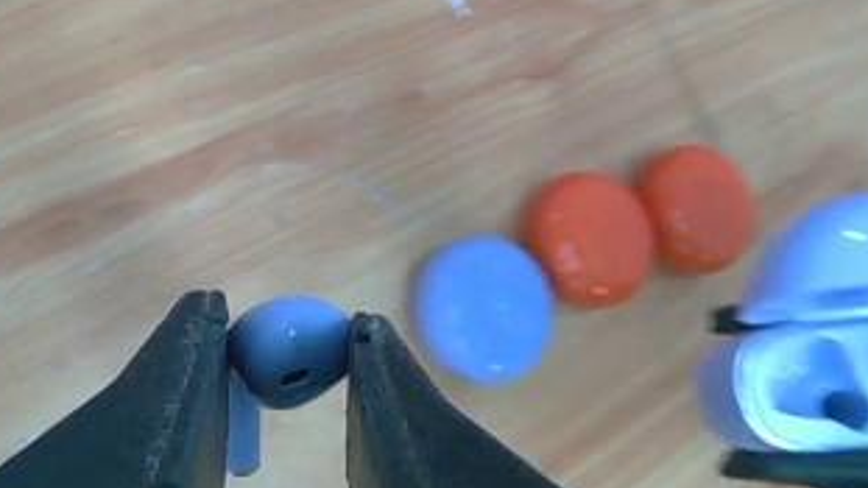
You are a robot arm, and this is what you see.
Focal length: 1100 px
[request] Measure the earbud at (288, 341) to the lilac puck at (481, 299), straight line. (Unit: millimeters)
[reply] 227
[request] the lilac puck at (481, 299), width
(Unit: millimeters)
[reply] 49
[request] What distance separates the lilac puck at (481, 299) from the camera, in millimeters?
[reply] 356
